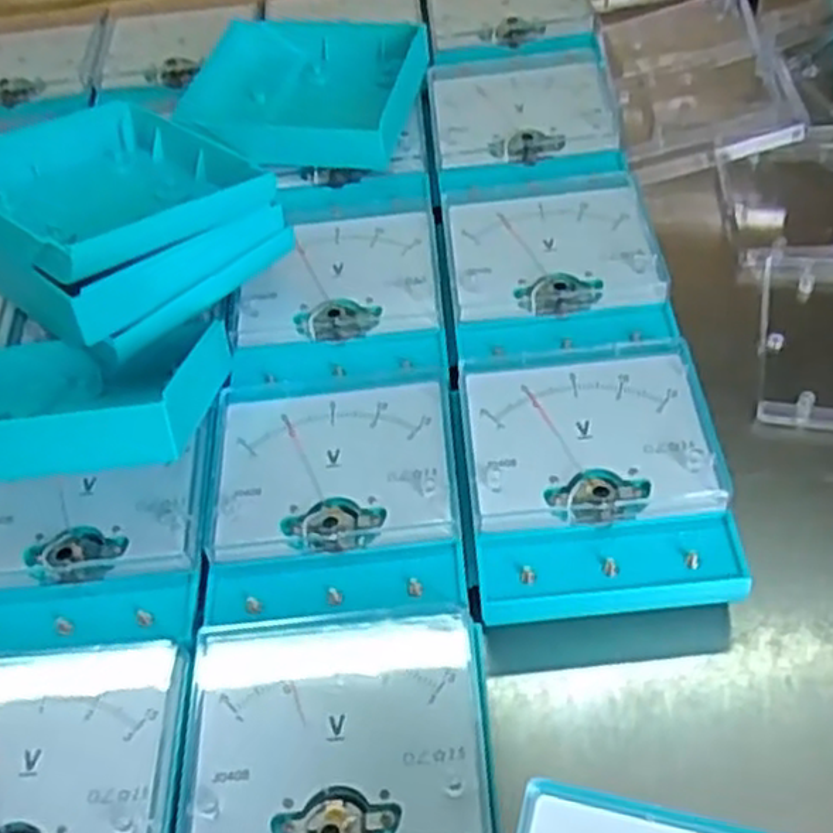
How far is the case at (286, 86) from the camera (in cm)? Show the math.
Opposite edges: (183, 96), (419, 99)
True span ≈ 13.1 cm
Span in pixels = √((419 − 183)² + (99 − 96)²) = 236 px
Focal length ≈ 960 px
Depth = focal length × true span ÷ span in pixels = 960 × 13.1 ÷ 236 = 53.3 cm
